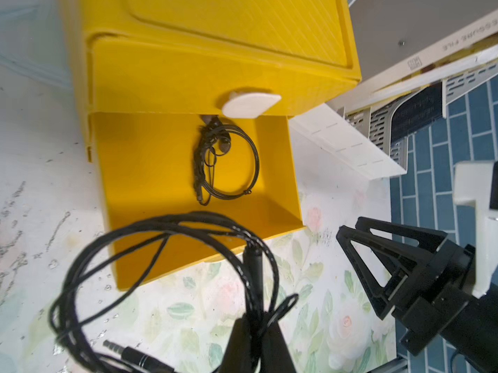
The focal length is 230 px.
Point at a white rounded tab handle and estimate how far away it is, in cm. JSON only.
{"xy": [250, 103], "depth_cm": 16.4}
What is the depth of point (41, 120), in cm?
24.5
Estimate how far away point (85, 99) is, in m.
0.14
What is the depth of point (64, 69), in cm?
26.1
